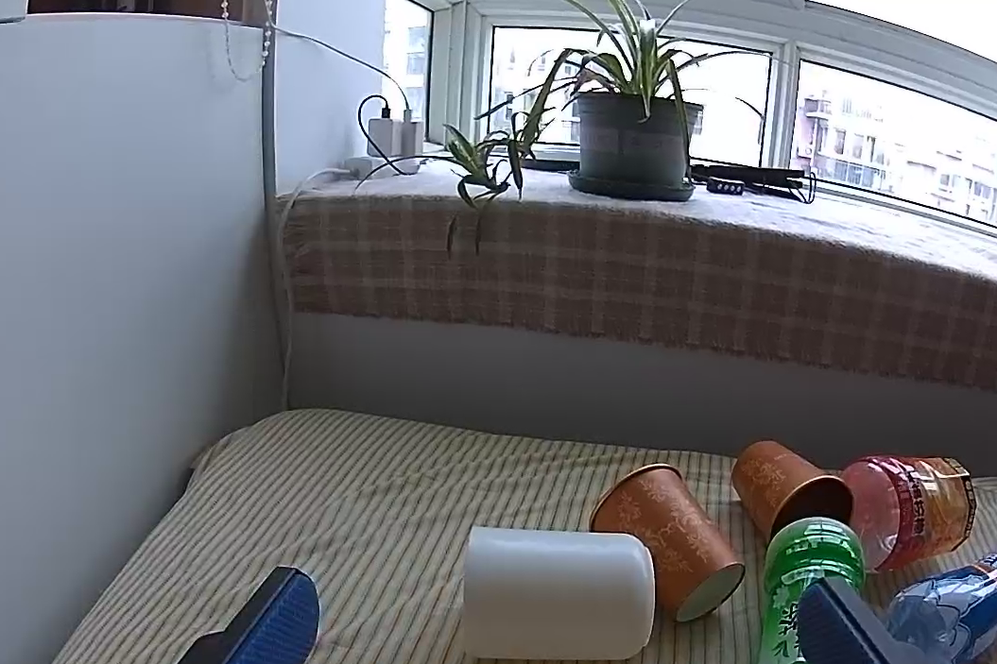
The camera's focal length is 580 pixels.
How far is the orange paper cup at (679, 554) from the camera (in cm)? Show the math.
Real size ~ 10.0 cm
Opposite edges: (618, 480), (721, 604)
Size in the image = sqrt((721 - 618)**2 + (604 - 480)**2) = 161 px
Distance from the camera = focal length * real size / size in the image = 580 * 10.0 / 161 = 36.0 cm
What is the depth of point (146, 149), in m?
0.36
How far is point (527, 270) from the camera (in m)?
0.56
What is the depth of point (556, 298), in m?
0.57
